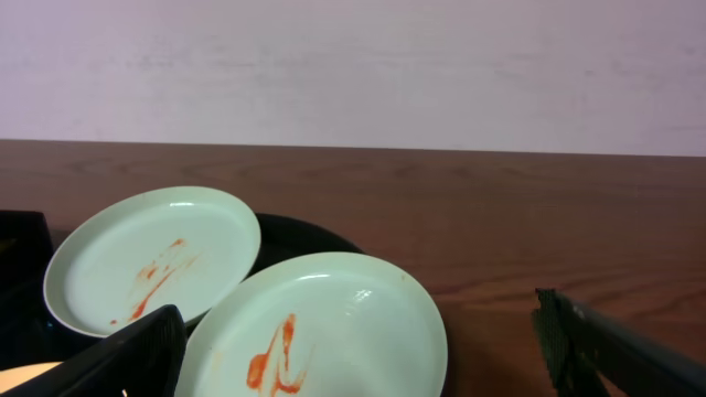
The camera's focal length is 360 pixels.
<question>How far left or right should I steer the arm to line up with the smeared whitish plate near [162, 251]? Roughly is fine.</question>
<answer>18 centimeters to the left</answer>
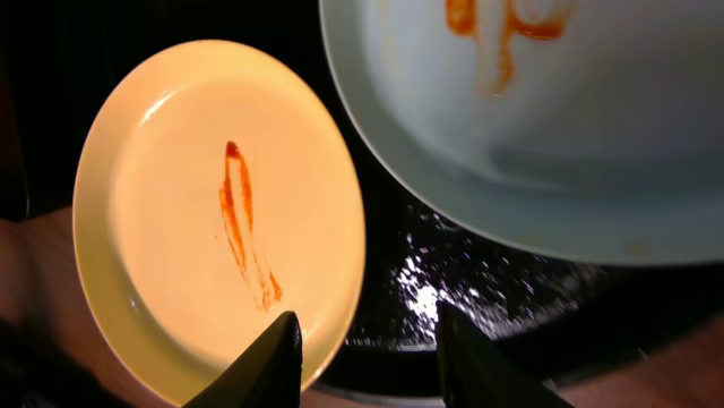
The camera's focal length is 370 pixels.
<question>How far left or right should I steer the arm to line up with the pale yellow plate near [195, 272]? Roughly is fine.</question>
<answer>9 centimeters to the left</answer>
